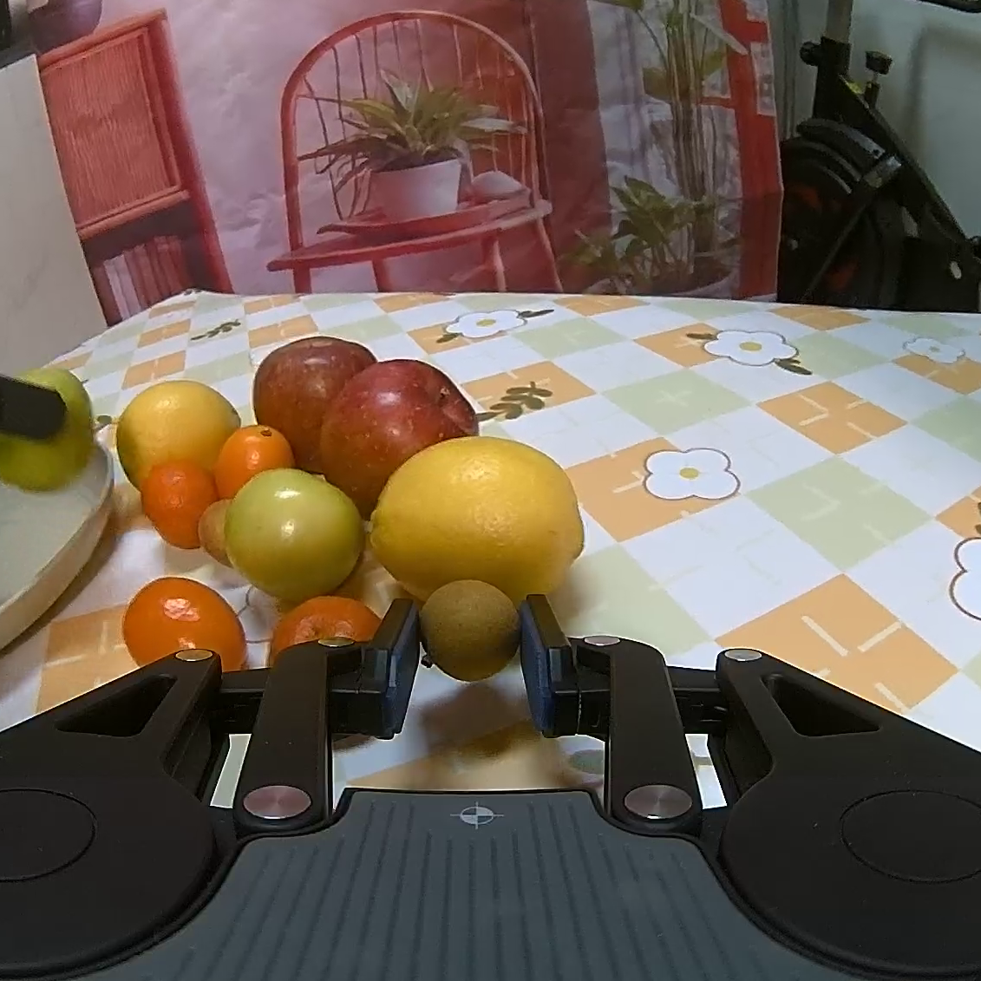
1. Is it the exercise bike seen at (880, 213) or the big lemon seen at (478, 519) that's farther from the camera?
exercise bike
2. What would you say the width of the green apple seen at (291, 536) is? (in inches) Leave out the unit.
1.9
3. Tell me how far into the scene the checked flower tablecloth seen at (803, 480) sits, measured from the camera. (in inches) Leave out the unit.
9.3
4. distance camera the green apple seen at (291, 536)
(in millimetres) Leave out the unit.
201
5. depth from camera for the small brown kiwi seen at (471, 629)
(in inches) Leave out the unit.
5.3
